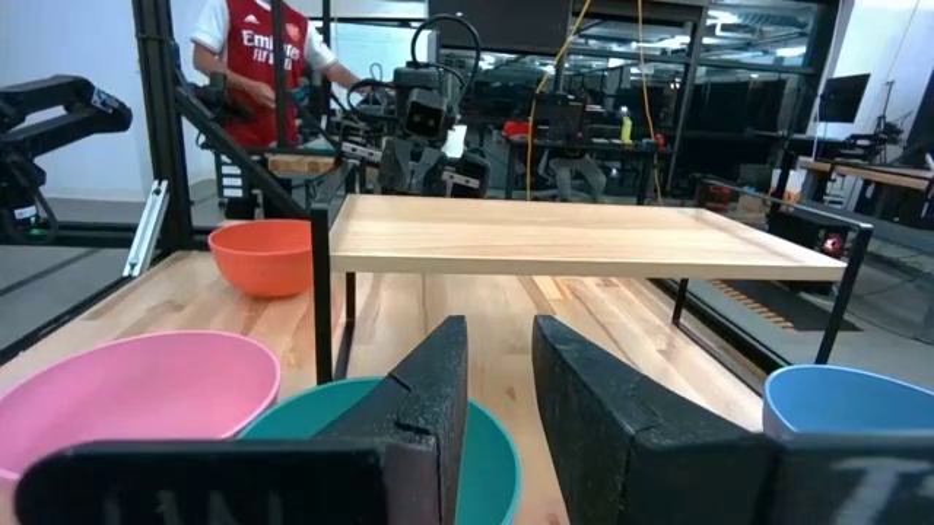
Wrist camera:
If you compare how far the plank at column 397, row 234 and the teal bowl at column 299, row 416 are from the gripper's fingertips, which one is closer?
teal bowl
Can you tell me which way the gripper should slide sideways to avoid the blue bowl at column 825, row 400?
left
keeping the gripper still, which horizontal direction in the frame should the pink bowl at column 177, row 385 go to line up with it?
right
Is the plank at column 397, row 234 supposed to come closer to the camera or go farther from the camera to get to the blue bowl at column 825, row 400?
closer
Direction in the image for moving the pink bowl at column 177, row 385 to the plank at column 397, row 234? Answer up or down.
up
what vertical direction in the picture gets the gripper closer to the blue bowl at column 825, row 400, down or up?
down
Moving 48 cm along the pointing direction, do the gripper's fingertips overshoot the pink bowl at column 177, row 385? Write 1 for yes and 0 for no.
1
